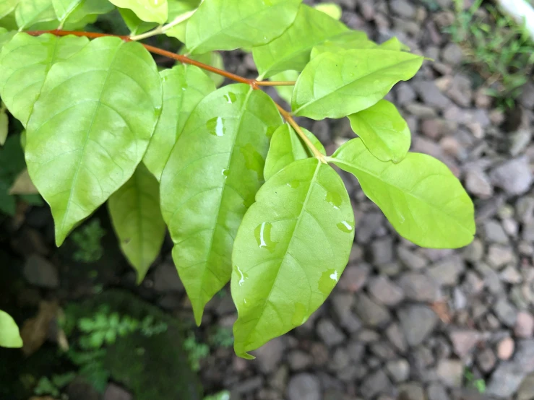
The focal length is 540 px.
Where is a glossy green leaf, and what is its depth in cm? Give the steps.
Location: (215, 183)
Edges: (198, 322), (241, 84)
Size in the image = sqrt((241 - 198)^2 + (322 - 84)^2) = 242 px
Physical size: about 9.0 cm
Depth = focal length * physical size / size in the image = 540 * 9.0 / 242 = 20.1 cm
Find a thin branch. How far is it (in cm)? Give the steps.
Location: (206, 67)
Edges: (26, 32), (325, 158)
Size in the image = sqrt((325 - 26)^2 + (158 - 32)^2) = 324 px
Physical size: about 12.7 cm
Depth = focal length * physical size / size in the image = 540 * 12.7 / 324 = 21.2 cm
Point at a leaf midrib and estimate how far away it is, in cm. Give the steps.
Location: (288, 248)
Edges: (245, 351), (320, 162)
Size in the image = sqrt((320 - 245)^2 + (351 - 162)^2) = 203 px
Physical size: about 7.3 cm
Depth = focal length * physical size / size in the image = 540 * 7.3 / 203 = 19.4 cm
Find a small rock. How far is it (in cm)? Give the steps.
Location: (419, 287)
Edges: (399, 279), (440, 295)
Size in the image = sqrt((440 - 399)^2 + (295 - 279)^2) = 44 px
Physical size: about 3.6 cm
Depth = focal length * physical size / size in the image = 540 * 3.6 / 44 = 44.2 cm
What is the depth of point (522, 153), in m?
0.520
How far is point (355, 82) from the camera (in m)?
0.206
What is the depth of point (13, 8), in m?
0.216
